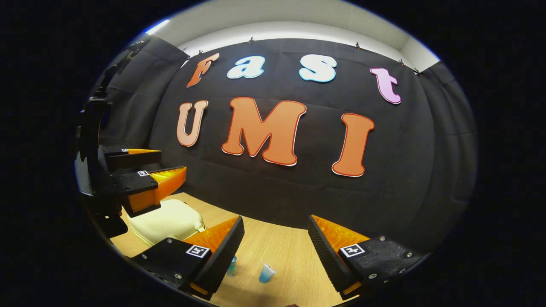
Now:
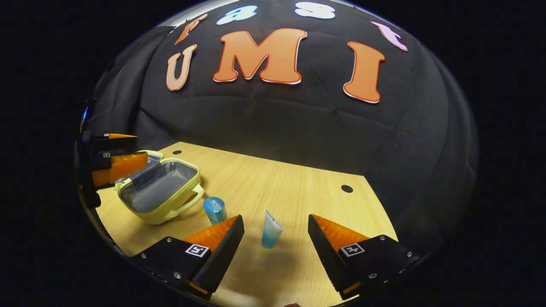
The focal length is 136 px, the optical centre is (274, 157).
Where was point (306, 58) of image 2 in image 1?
[302, 137]
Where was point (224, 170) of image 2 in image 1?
hidden
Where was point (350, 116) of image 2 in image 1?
[337, 190]
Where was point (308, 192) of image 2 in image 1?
[296, 251]
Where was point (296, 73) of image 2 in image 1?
[293, 156]
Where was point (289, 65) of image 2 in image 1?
[288, 146]
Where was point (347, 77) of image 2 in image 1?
[336, 156]
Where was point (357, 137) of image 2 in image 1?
[342, 206]
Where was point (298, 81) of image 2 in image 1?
[294, 163]
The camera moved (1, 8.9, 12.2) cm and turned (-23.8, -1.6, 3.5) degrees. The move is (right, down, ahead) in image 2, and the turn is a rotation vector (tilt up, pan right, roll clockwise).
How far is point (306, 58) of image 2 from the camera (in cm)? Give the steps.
In image 1: (302, 137)
Lens distortion: too large to triangulate
Estimated depth ≈ 34.2 cm
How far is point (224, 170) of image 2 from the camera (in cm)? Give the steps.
In image 1: hidden, so can't triangulate
Estimated depth ≈ 51.4 cm
